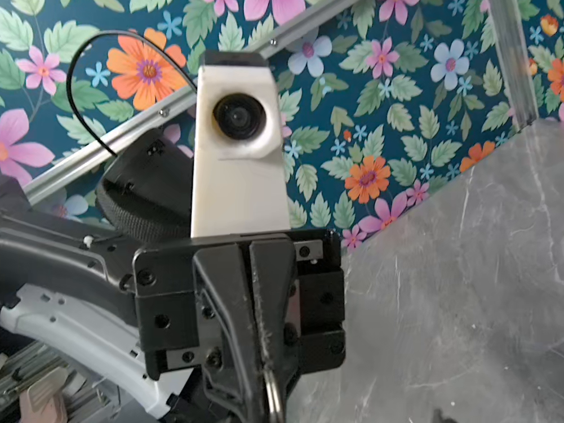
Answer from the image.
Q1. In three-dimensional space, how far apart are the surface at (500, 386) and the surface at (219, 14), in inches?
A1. Roughly 26 inches.

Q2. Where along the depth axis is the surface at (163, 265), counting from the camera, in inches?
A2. Roughly 7 inches.

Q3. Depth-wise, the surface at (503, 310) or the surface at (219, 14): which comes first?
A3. The surface at (503, 310).

